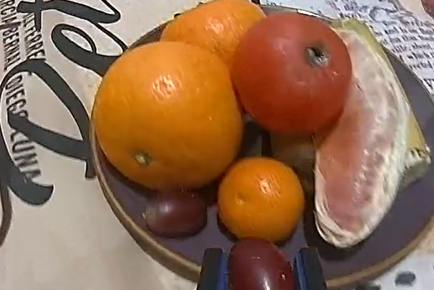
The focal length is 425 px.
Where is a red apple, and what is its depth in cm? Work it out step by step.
Location: (290, 71)
Opposite edges: (233, 59), (351, 89)
Apparent size = √((351 − 233)² + (89 − 59)²) = 122 px
Physical size ≈ 4.8 cm
Distance from the camera = focal length × physical size / apparent size = 425 × 4.8 / 122 = 16.7 cm
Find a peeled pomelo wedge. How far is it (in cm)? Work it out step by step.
Location: (364, 158)
Opposite edges: (328, 132), (409, 144)
Apparent size = √((409 − 328)² + (144 − 132)²) = 82 px
Physical size ≈ 3.5 cm
Distance from the camera = focal length × physical size / apparent size = 425 × 3.5 / 82 = 18.1 cm
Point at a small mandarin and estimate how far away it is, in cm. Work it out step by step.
Location: (259, 197)
Opposite edges: (217, 192), (305, 205)
Apparent size = √((305 − 217)² + (205 − 192)²) = 89 px
Physical size ≈ 3.7 cm
Distance from the camera = focal length × physical size / apparent size = 425 × 3.7 / 89 = 17.7 cm
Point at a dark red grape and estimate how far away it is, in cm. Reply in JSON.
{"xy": [259, 281], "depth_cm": 11.8}
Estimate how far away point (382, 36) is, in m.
0.315
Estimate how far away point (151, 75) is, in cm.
16.0
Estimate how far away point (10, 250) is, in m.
0.169
